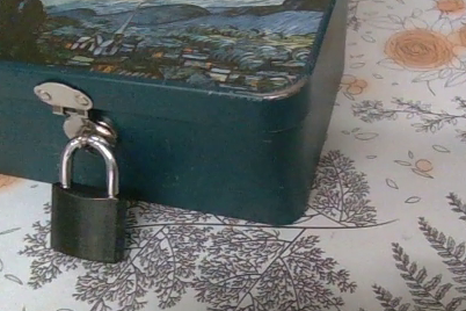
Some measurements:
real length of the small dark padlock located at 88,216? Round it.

5 cm

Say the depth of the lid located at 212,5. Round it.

17 cm

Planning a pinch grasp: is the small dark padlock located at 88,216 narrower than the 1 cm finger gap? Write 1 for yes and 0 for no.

0

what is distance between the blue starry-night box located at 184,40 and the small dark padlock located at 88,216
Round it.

8 cm

